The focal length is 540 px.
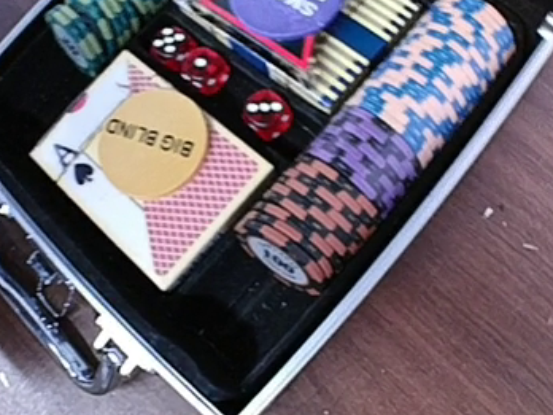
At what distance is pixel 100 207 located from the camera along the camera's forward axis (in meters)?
0.213

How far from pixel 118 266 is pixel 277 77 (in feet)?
0.334

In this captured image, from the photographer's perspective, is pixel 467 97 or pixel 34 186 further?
pixel 34 186

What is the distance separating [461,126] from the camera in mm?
202

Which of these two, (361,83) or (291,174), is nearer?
(291,174)

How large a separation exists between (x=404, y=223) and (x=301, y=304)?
1.99 inches

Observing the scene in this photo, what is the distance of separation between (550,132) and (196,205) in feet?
0.524

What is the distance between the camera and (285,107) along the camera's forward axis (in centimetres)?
22.0

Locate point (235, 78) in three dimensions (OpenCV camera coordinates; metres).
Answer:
(-0.018, -0.058, 0.240)

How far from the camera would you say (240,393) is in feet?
0.612

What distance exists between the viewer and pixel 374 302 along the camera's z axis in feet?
0.707

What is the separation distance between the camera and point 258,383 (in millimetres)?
188

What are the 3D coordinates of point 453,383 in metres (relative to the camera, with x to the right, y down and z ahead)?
(0.072, 0.071, 0.203)

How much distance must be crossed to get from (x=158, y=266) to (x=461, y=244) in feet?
0.405

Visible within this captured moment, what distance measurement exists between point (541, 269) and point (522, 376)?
45 mm

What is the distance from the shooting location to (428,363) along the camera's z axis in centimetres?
20.7

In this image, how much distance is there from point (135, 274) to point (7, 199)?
0.067 metres

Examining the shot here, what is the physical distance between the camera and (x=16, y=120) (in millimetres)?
243

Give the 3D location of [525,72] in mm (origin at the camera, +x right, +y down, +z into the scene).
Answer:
(99, -53, 195)

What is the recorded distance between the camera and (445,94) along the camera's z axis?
0.188 m

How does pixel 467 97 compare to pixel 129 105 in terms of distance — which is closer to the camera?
pixel 467 97
